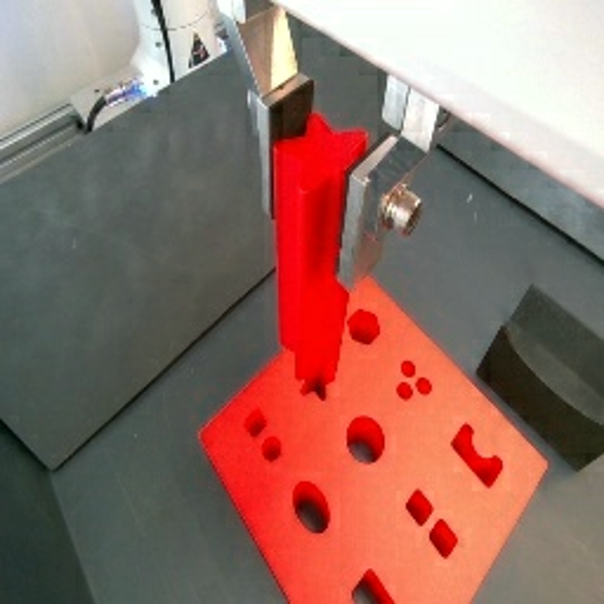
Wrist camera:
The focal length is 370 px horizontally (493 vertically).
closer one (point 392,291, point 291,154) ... Point 291,154.
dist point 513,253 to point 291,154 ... 0.48 m.
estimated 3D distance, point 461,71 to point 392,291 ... 0.42 m.
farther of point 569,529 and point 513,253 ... Point 513,253.
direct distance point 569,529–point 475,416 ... 0.12 m.
